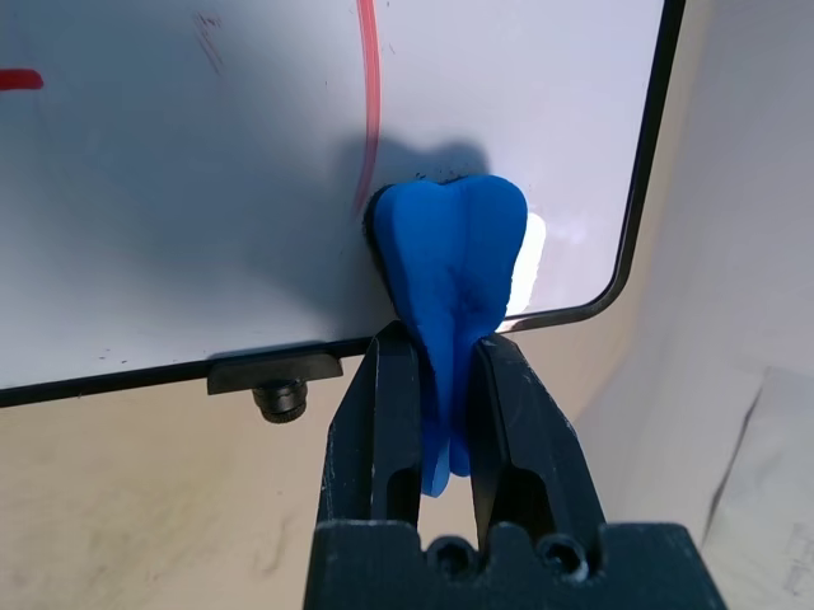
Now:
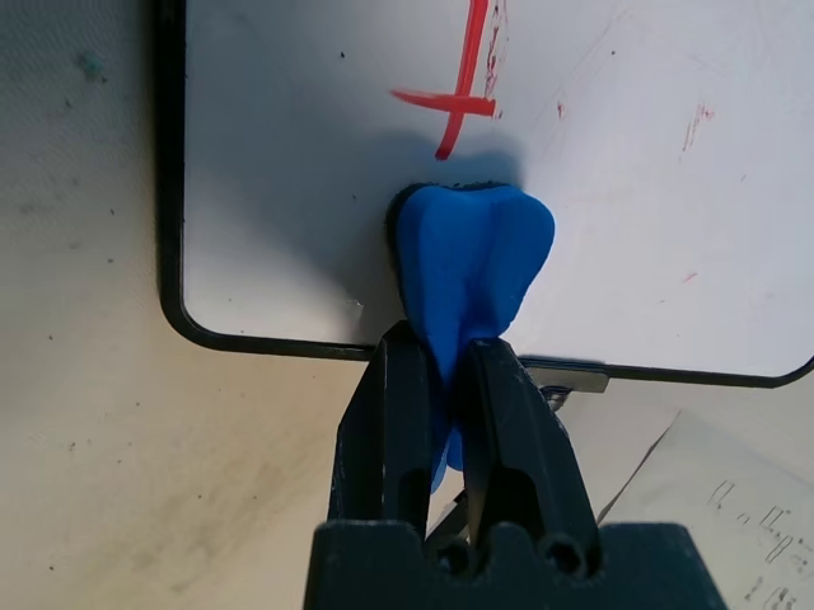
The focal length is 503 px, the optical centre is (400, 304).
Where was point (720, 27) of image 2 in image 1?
out of view
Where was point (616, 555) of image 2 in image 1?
on the gripper
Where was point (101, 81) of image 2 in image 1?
out of view
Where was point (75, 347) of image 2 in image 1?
out of view
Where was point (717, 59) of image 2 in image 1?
out of view
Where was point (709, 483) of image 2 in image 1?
out of view
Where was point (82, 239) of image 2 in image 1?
out of view
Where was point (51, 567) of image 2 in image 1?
out of view
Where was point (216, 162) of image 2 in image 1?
out of view
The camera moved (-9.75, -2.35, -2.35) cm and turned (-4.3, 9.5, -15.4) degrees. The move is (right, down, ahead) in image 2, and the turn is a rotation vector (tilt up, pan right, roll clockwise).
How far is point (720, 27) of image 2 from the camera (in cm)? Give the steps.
Match in image 1: out of view, so can't triangulate
Estimated depth: about 11.1 cm
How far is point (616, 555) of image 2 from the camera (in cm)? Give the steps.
Match in image 1: it moves with the camera, so can't triangulate
Estimated depth: about 6.2 cm
